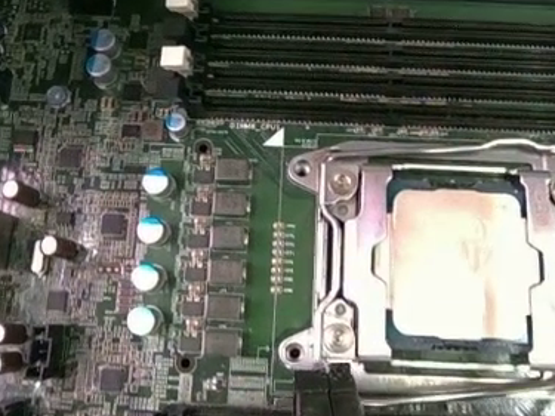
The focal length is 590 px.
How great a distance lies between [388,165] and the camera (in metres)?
0.182

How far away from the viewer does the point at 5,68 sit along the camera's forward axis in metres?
0.194

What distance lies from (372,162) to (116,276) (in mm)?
87

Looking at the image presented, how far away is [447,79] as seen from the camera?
188mm

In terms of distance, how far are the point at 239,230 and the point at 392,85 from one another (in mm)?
68

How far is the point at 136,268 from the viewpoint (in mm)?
174

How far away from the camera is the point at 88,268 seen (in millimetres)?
183

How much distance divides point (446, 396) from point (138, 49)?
0.146 m

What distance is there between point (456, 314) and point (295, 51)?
0.096 metres

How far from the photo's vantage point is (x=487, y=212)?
0.175m

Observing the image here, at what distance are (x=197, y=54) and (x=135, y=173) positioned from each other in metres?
0.043

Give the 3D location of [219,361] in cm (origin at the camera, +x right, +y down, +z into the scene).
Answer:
(-1.7, 4.5, 17.7)

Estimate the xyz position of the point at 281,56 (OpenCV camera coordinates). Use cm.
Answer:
(0.2, -4.9, 19.0)

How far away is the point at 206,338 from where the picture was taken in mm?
172

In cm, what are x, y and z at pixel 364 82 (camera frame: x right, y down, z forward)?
(2.8, -4.1, 18.8)

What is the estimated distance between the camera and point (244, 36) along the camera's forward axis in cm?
19.4

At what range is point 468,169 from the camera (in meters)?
0.179

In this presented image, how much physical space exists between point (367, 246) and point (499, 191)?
4.5cm

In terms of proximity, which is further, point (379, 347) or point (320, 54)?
point (320, 54)
